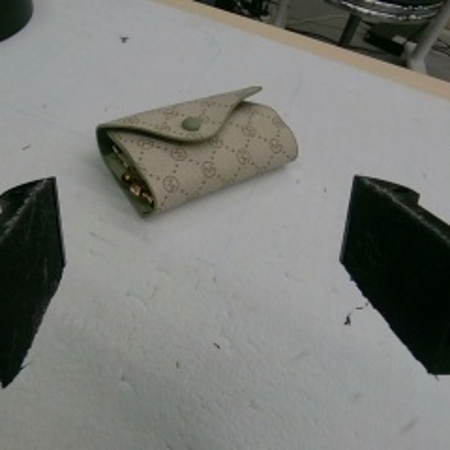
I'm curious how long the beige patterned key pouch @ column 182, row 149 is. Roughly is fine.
~10 centimeters
